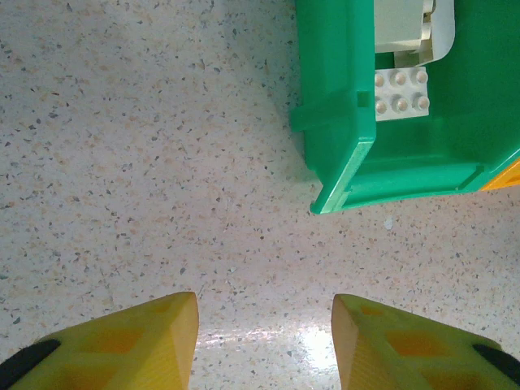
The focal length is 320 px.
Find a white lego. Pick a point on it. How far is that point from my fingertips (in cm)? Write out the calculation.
Where the fingertips would meet: pixel (264, 310), depth ≈ 9.3 cm
White lego: pixel (401, 88), depth ≈ 19.9 cm
Ahead = object depth − fingertip depth = 19.9 − 9.3 = 10.6 cm
Right of the fingertips ≈ 8.9 cm
Down from the fingertips ≈ -10.1 cm
Total distance = √(ahead² + right² + down²) = √(10.6² + 8.9² + (-10.1)²) = 17.1 cm
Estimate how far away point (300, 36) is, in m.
0.20
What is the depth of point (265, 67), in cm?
19.9
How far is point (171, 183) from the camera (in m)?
0.19
